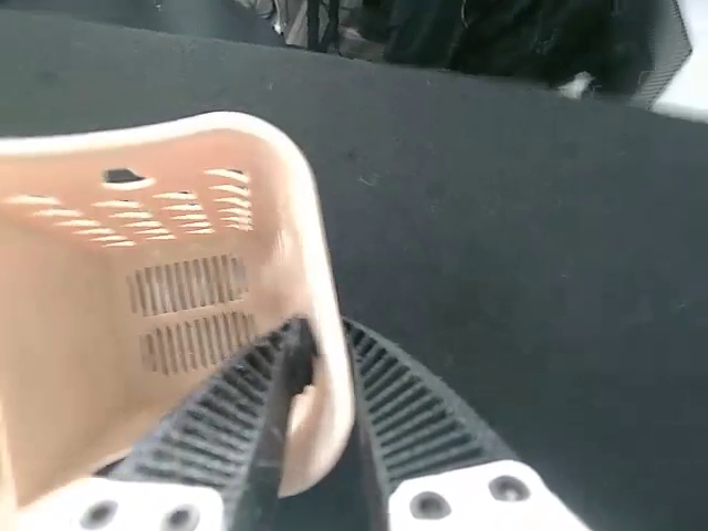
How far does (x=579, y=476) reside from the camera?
221 millimetres

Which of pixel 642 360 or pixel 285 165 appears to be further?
pixel 642 360

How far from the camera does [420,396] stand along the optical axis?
0.098 m

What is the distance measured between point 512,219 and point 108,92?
0.842 feet

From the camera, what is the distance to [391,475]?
8.2cm

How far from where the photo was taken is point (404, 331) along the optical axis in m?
0.249

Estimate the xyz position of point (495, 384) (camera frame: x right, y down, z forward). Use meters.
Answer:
(0.070, 0.060, 0.238)

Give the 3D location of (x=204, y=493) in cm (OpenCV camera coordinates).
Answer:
(-2.1, 3.5, 7.5)

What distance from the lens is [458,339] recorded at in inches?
9.75

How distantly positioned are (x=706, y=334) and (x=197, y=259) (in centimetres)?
24.7

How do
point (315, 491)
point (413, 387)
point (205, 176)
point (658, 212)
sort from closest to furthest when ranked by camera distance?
point (413, 387) → point (205, 176) → point (315, 491) → point (658, 212)

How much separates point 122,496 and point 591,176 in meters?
0.287

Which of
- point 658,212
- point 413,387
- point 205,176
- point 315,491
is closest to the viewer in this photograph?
point 413,387

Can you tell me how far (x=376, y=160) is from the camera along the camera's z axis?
0.294 m

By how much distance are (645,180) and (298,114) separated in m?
0.206

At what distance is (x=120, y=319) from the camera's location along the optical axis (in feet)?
0.673

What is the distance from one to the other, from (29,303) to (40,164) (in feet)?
0.187

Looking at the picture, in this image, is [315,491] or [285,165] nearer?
[285,165]

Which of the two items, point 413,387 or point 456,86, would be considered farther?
point 456,86

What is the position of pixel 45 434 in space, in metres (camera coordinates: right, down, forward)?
(-0.093, 0.054, 0.155)

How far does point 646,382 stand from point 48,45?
1.330 feet

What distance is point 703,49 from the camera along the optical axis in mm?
766

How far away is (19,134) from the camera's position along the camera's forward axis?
0.300 meters
